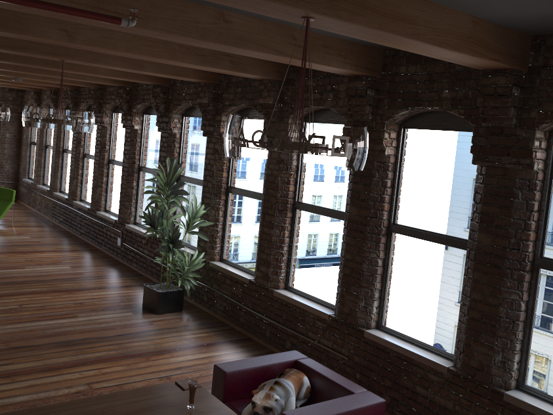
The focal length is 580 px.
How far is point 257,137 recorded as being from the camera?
2920 millimetres

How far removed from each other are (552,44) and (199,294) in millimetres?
5626

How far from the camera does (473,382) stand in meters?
4.79

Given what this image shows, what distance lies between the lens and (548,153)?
14.6 ft

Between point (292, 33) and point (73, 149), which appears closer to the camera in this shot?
point (292, 33)

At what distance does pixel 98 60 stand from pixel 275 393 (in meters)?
4.46

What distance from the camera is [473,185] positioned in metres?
5.00

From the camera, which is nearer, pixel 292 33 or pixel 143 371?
pixel 292 33

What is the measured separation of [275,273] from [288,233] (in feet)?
1.64

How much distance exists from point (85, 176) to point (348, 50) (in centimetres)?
877

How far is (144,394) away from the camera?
418 cm

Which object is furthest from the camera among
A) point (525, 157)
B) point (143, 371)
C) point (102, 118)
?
point (102, 118)

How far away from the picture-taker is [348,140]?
9.71 ft

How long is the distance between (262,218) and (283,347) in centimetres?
152

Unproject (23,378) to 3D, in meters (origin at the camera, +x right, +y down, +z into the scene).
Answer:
(-2.36, 1.59, 5.45)

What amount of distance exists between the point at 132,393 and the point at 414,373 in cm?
249

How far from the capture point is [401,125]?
5.57 meters

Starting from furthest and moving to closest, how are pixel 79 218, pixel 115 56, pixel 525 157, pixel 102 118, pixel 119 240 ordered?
pixel 79 218, pixel 102 118, pixel 119 240, pixel 115 56, pixel 525 157

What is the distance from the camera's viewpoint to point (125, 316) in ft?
24.6

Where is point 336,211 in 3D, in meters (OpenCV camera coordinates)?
(0.65, 0.04, 6.32)

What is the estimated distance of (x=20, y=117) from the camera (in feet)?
53.4

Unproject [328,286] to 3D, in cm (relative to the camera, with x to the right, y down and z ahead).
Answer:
(56, 86, 640)
